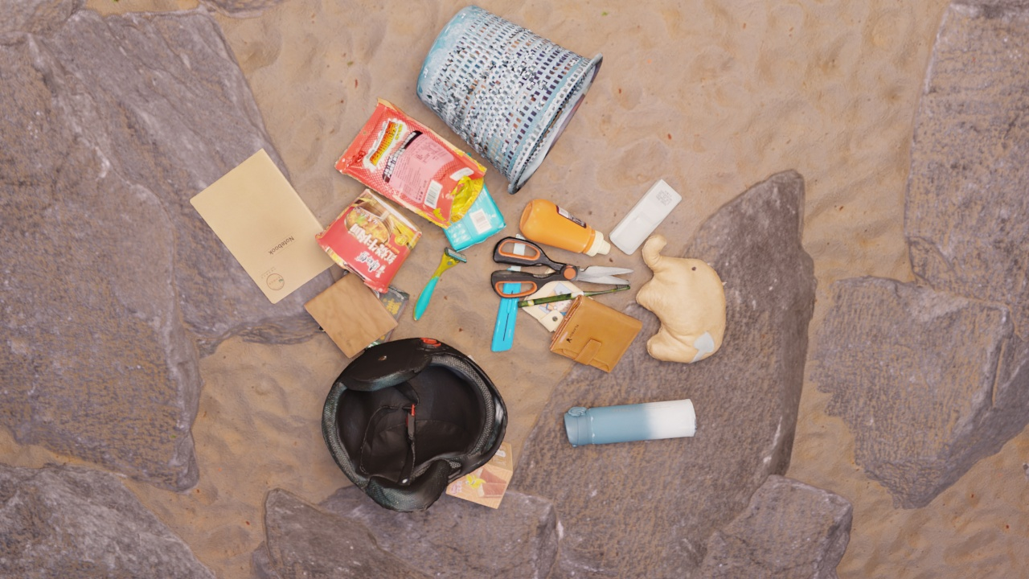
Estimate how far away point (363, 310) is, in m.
1.17
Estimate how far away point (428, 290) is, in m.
1.18
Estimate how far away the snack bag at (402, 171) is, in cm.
108.5
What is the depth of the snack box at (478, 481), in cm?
126.5
